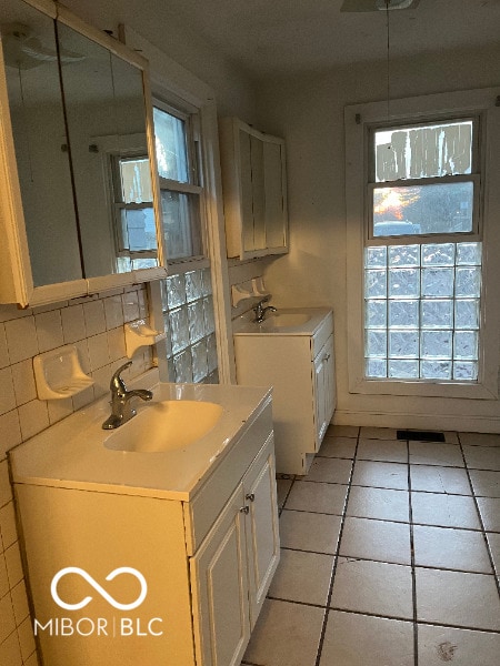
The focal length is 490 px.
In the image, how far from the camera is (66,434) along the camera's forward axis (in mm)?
1450

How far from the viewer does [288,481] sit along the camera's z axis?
2832 mm

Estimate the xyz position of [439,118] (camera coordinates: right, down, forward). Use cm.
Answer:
(120, -136, 308)

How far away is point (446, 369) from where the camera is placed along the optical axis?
3365 millimetres

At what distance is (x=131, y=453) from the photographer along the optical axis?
4.42 feet

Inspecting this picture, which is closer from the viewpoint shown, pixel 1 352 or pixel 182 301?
pixel 1 352

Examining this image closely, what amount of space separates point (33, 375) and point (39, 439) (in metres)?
0.18

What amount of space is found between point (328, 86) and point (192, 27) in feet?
3.84

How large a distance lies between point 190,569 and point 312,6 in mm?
2390

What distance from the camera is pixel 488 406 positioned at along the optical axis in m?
3.29

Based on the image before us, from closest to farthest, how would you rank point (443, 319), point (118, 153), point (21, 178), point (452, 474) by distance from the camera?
point (21, 178) < point (118, 153) < point (452, 474) < point (443, 319)

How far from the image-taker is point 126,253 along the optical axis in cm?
161

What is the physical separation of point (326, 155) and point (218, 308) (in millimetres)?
1401

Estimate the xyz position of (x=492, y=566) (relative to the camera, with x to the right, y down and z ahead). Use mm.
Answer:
(1015, 978, 2039)

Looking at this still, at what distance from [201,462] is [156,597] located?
0.34m

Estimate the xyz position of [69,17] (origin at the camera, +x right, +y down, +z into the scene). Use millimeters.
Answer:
(-480, -840, 1297)

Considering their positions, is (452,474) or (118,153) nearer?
(118,153)

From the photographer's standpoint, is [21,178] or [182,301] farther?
[182,301]

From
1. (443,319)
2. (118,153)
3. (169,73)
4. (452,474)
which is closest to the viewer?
(118,153)

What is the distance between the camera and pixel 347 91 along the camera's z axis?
10.4ft

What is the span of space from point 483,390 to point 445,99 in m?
1.88

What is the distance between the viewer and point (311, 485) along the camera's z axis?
2770 mm

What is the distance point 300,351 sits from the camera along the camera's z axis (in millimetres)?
2746
